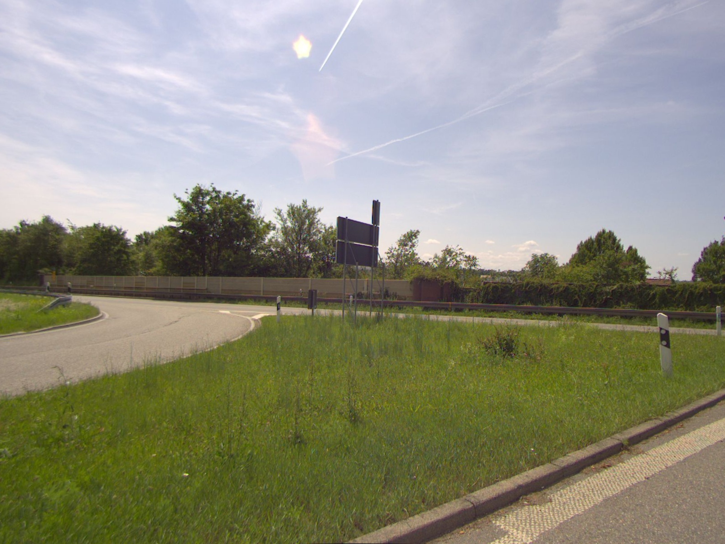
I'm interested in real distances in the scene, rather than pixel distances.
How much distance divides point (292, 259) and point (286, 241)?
2.04 meters

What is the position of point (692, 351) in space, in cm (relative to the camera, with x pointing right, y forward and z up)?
(610, 827, -141)

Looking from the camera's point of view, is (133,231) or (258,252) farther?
(133,231)

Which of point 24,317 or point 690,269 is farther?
point 690,269

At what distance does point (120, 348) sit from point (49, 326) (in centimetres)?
559

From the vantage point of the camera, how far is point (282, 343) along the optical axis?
8762mm

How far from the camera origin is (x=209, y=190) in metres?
45.4

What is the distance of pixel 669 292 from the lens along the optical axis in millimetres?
23357

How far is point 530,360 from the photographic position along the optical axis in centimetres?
717

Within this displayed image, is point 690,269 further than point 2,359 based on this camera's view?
Yes

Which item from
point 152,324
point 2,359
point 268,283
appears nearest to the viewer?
point 2,359

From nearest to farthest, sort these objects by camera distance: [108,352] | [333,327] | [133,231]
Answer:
[108,352] < [333,327] < [133,231]

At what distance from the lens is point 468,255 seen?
36.6 metres

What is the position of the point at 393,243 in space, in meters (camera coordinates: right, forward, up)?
(2.53, 37.25, 2.28)

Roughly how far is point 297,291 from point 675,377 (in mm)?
31130

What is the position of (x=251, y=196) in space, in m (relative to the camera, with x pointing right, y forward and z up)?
(-10.96, 44.00, 7.12)

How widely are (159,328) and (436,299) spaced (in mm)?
18551

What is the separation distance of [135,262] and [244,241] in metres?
25.8

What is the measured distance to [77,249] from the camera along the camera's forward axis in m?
56.5

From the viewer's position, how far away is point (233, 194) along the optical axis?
46341mm

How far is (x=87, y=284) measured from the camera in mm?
50010

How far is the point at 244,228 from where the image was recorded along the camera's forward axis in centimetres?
4284

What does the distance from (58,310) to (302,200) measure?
30.3 metres
